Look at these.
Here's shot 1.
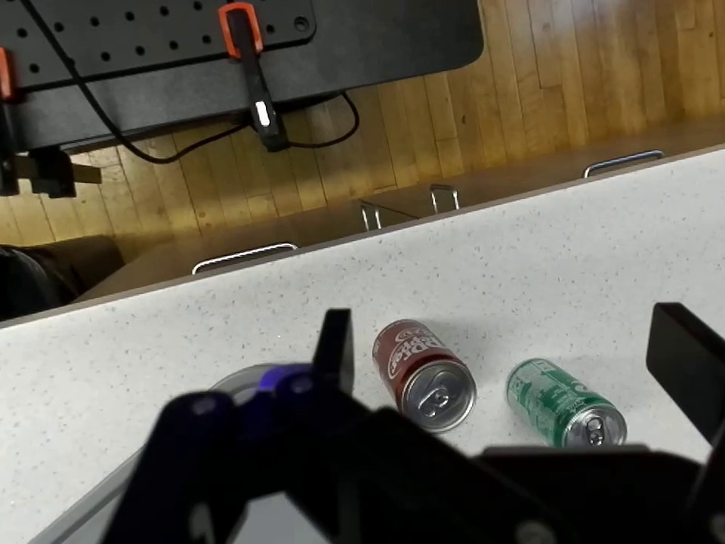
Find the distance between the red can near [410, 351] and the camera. ~400 mm
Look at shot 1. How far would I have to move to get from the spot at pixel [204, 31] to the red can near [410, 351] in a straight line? ~298 mm
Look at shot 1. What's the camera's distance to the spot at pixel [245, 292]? ~445 mm
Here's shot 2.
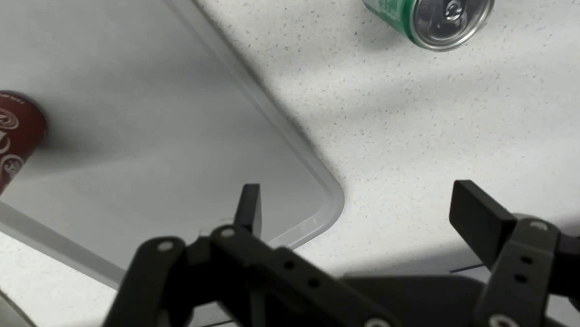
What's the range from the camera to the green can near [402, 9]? ~223 mm
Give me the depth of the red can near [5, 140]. ~263 mm
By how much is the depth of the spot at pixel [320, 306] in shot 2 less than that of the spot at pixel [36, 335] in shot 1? 349 mm
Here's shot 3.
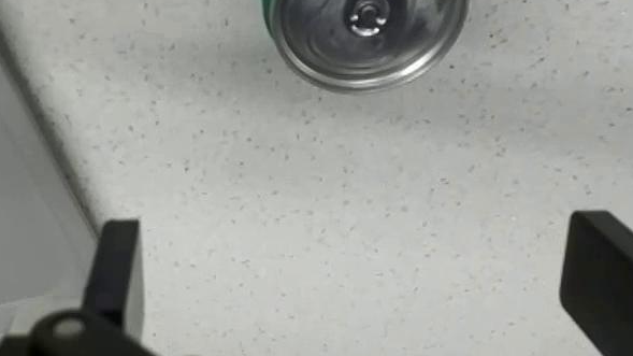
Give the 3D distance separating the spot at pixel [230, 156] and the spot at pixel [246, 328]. ~132 mm
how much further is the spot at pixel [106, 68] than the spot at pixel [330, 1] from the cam ~121 mm
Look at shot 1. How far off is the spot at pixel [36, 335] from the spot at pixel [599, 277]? ~467 mm
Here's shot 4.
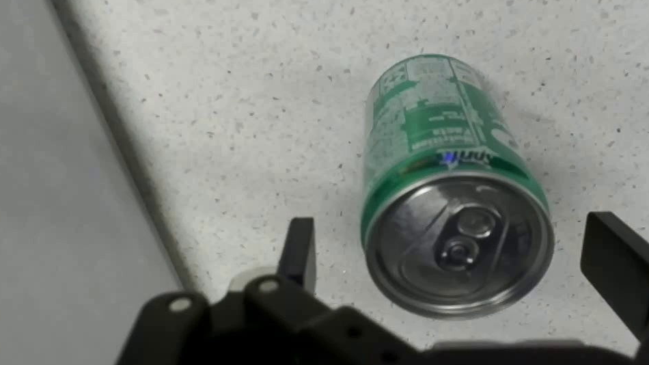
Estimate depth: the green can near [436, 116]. ~155 mm
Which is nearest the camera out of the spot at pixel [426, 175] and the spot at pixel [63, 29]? the spot at pixel [426, 175]
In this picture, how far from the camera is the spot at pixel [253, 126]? ~241 mm
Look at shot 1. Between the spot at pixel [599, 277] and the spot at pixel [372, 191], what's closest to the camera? the spot at pixel [599, 277]
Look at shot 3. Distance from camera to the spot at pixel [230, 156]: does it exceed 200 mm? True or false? true
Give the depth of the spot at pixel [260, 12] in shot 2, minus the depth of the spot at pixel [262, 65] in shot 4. 72 mm
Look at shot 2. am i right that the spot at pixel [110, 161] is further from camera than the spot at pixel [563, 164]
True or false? false
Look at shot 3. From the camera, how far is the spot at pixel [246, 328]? ~464 mm
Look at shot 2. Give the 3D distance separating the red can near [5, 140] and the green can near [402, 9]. ~297 mm
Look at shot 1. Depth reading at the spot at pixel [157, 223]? ~1256 mm
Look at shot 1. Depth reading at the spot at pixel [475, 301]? ~481 mm
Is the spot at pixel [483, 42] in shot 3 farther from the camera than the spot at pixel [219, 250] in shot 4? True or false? true
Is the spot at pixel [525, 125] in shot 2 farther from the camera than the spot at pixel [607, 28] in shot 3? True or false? true
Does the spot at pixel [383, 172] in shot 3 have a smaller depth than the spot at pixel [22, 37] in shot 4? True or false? false
